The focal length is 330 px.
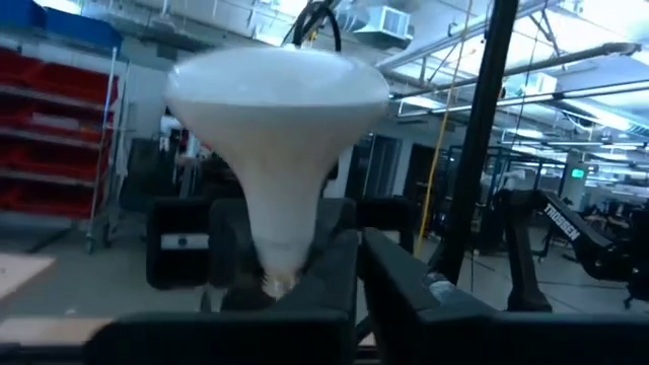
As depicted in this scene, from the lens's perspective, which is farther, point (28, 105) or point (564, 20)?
point (564, 20)

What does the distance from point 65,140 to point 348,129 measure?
3.227 meters

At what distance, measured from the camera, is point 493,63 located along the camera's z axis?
59.3cm

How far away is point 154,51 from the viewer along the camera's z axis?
13.200 ft

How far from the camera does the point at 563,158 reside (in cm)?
454.1

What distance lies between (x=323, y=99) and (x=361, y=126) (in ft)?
0.060

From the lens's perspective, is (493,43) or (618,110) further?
(618,110)

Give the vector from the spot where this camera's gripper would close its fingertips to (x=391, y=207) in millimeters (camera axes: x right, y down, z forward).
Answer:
(42, -2, 152)

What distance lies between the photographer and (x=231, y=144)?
124mm

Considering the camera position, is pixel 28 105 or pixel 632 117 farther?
pixel 632 117

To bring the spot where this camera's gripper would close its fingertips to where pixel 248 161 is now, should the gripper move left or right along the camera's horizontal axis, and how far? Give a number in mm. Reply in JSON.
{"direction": "left", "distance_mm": 40}

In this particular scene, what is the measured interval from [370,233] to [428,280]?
0.031 metres

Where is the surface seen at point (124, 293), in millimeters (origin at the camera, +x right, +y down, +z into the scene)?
(-1377, 734, 2212)

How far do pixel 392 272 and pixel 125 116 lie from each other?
3.678 m

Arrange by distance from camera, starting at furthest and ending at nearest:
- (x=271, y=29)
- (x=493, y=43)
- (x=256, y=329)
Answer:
(x=271, y=29)
(x=493, y=43)
(x=256, y=329)

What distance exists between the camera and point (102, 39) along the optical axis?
2704mm

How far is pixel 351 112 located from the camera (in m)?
0.120

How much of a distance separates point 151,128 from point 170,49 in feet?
4.351

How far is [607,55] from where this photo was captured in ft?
10.713

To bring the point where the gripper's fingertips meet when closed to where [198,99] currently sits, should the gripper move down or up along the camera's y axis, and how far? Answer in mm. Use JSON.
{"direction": "up", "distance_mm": 50}

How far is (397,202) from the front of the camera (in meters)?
0.262

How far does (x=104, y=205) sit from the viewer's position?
2.948 m

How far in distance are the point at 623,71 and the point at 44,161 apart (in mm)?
5775

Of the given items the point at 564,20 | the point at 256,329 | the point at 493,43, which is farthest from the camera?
the point at 564,20

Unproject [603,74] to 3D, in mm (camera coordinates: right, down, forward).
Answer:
(3262, -1308, 3827)

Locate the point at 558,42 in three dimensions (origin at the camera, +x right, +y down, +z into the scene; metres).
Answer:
(2.523, -1.565, 3.543)

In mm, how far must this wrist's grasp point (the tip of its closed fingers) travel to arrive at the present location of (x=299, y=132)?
44
